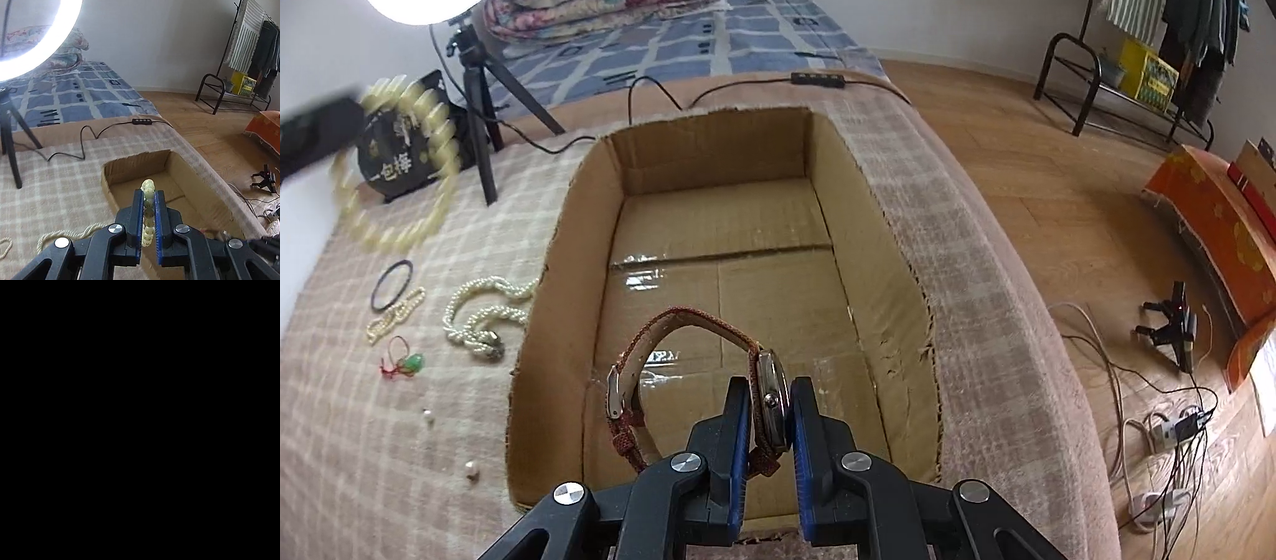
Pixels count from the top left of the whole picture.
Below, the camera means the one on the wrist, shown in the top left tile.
pixel x=184, y=42 distance from viewpoint	162.1 cm.
closer one (pixel x=176, y=123, pixel x=109, y=192)	Pixel x=109, y=192.
distance pixel x=109, y=192 to pixel x=141, y=28	159.0 cm.
Euclidean distance pixel x=43, y=175 to pixel x=184, y=42	185.6 cm.
pixel x=64, y=178 z distance from camera	33.4 cm.
depth to pixel x=64, y=185	32.1 cm.
